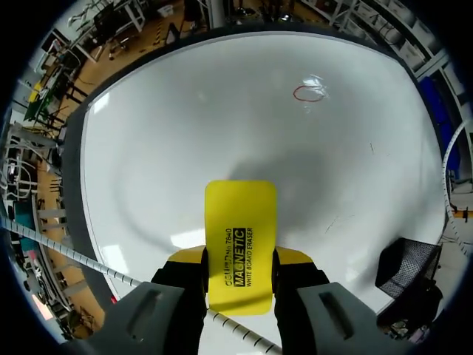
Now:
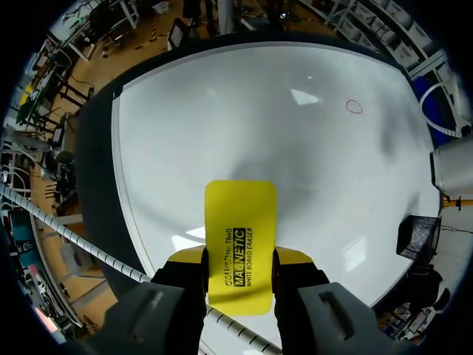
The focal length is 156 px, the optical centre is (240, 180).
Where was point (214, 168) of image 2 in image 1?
[132, 173]
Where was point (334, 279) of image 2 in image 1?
hidden
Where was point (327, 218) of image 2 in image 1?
hidden
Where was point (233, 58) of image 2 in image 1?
[169, 64]
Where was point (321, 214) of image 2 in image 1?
hidden
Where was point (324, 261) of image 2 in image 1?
hidden
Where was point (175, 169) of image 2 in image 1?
[110, 173]
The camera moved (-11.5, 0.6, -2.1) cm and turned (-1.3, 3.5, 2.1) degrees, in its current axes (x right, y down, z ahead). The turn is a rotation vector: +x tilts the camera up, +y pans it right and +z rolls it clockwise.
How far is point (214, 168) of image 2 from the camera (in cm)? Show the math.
Same point in image 1: (132, 173)
Lens distortion: too large to triangulate
Depth by eye ≈ 17.2 cm
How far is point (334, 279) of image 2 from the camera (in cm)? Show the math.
Same point in image 1: hidden, so can't triangulate
Depth by eye ≈ 16.8 cm
